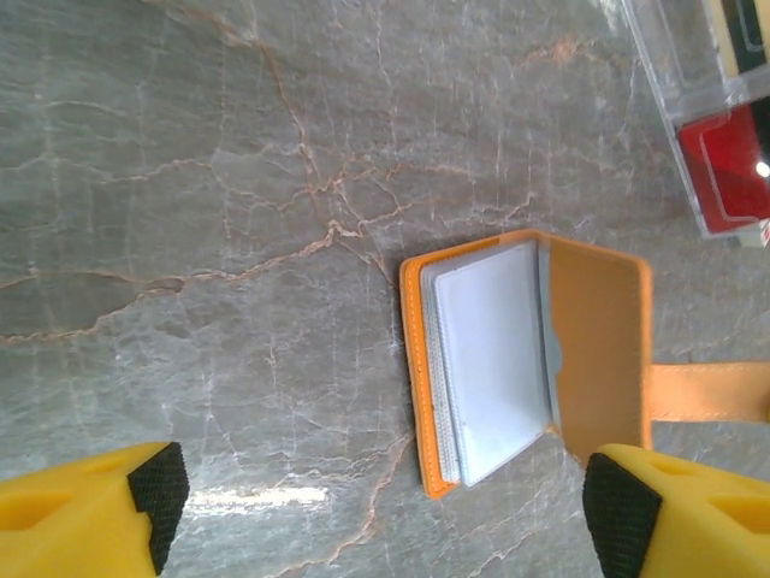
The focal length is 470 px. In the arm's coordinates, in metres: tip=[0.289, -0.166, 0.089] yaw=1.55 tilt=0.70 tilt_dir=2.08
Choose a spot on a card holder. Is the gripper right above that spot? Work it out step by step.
Card holder: at (599, 348)
Where the gripper would land: (248, 372)
Error right in the image ≈ 0.120 m
Error up in the image ≈ 0.000 m
Image right, in the arm's axes = (cos(yaw), sin(yaw)) = (cos(1.55), sin(1.55)) = (0.021, 1.000)
Image up, in the arm's axes = (-sin(yaw), cos(yaw)) = (-1.000, 0.021)
Move = error right · image right + error up · image up = 0.120 · (0.021, 1.000) + 0.000 · (-1.000, 0.021) = (0.003, 0.120) m
Target = tip + move = (0.289, -0.166) + (0.003, 0.120) = (0.292, -0.046) m
Length of the move = √(0.003² + 0.120²) = 0.120 m
Lined up (within 0.02 m)? 0.120 ≥ 0.02, so no
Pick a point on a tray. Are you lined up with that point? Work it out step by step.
Tray: at (674, 108)
Where the gripper would land: (248, 372)
Error right in the image ≈ 0.264 m
Error up in the image ≈ 0.118 m
Image right, in the arm's axes = (cos(yaw), sin(yaw)) = (cos(1.55), sin(1.55)) = (0.021, 1.000)
Image up, in the arm's axes = (-sin(yaw), cos(yaw)) = (-1.000, 0.021)
Move = error right · image right + error up · image up = 0.264 · (0.021, 1.000) + 0.118 · (-1.000, 0.021) = (-0.112, 0.266) m
Target = tip + move = (0.289, -0.166) + (-0.112, 0.266) = (0.177, 0.100) m
Length of the move = √((-0.112)² + 0.266²) = 0.289 m
Lined up (within 0.02 m)? 0.289 ≥ 0.02, so no
